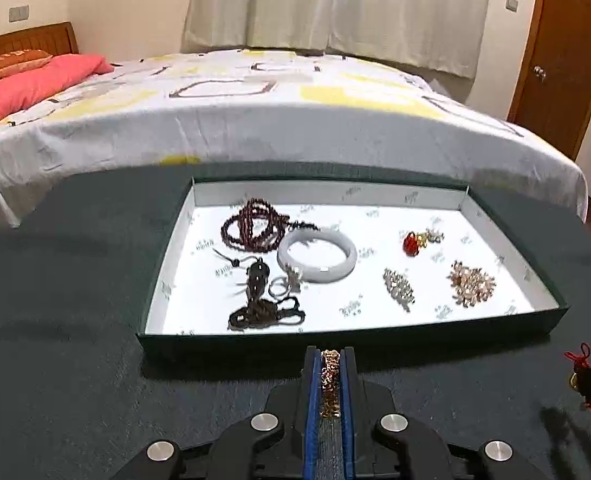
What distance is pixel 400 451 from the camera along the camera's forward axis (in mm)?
59

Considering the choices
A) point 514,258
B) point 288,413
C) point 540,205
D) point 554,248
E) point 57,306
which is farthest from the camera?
point 540,205

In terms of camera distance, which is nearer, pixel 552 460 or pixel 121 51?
pixel 552 460

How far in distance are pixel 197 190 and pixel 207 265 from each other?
107 mm

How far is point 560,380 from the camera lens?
18.6cm

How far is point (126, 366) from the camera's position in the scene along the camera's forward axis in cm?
19.2

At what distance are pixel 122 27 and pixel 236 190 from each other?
1.991 m

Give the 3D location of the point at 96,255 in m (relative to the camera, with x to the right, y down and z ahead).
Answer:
(-0.192, 0.010, 0.279)

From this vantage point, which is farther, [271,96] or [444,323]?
[271,96]

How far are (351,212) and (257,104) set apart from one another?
27.0 cm

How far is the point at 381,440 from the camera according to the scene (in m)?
0.064

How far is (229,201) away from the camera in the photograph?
35.8cm

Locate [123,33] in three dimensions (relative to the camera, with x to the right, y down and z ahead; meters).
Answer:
(-1.067, -1.269, 1.547)

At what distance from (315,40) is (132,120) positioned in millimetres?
1412

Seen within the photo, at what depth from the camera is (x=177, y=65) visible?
1.127 m

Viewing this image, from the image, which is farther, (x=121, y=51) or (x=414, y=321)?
(x=121, y=51)

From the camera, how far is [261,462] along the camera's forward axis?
61 mm

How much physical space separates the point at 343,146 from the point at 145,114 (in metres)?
0.341

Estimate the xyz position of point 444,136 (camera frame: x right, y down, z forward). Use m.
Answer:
(0.247, -0.183, 0.510)

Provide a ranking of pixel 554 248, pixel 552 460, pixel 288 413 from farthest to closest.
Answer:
1. pixel 554 248
2. pixel 552 460
3. pixel 288 413

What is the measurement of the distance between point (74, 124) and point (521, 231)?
0.768 meters

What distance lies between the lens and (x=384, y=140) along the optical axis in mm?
516

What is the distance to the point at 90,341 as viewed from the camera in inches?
8.04
